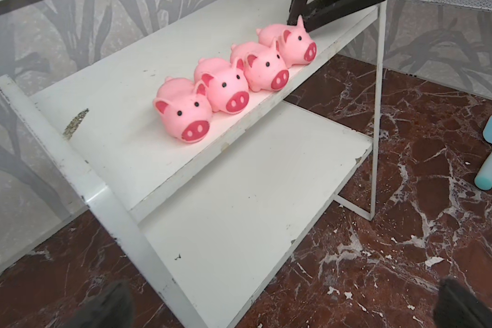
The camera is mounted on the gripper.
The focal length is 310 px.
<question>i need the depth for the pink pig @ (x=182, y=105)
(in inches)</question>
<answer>I'd estimate 7.5 inches.</answer>
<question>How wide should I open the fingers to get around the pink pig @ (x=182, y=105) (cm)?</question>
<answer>That'd be about 3.8 centimetres.</answer>
